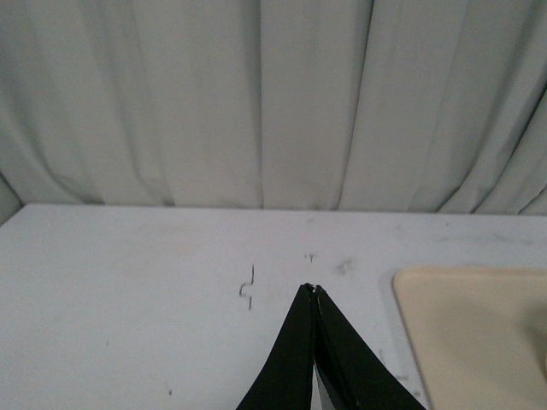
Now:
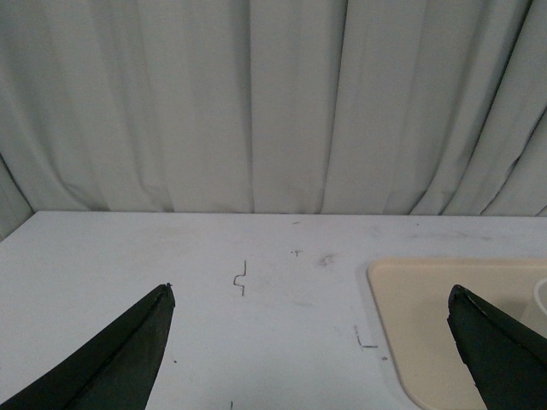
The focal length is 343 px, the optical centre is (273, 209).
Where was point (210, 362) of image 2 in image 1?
[211, 394]
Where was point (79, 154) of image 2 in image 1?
[67, 142]
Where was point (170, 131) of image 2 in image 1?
[168, 118]
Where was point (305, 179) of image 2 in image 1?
[322, 173]
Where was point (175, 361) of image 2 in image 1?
[170, 392]
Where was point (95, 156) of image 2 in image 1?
[85, 145]
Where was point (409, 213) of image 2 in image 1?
[438, 210]
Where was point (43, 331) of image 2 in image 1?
[22, 350]
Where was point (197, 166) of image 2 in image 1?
[199, 157]
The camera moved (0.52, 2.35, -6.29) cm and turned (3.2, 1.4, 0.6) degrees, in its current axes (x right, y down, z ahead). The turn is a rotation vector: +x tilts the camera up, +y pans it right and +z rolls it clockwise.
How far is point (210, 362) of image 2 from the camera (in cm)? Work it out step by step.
Match in image 1: (211, 394)
Lens distortion: small
Corrected for the turn = (211, 394) rotated by (-3.2, -1.4, -0.6) degrees = (202, 421)
Shift in y = 421 − 362 = 59 px
Pixels from centre = 421 − 209 = 212 px
Depth = (focal length × move down − pixels from centre × move ahead) / shift = (343 × 2.35 − 212 × (-6.29)) / 59 = (806.05 − (-1333.48)) / 59 = 2139.53 / 59 = 36.3 cm
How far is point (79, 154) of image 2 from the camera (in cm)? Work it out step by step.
Match in image 1: (67, 142)
Lens distortion: small
Corrected for the turn = (67, 142) rotated by (-3.2, -1.4, -0.6) degrees = (57, 163)
Shift in x = 57 − 79 = -22 px
Pixels from centre = 57 − 273 = -216 px
Depth = (focal length × move right − pixels from centre × move ahead) / shift = (343 × 0.52 − (-216) × (-6.29)) / (-22) = (178.36 − 1358.64) / (-22) = -1180.28 / (-22) = 53.6 cm
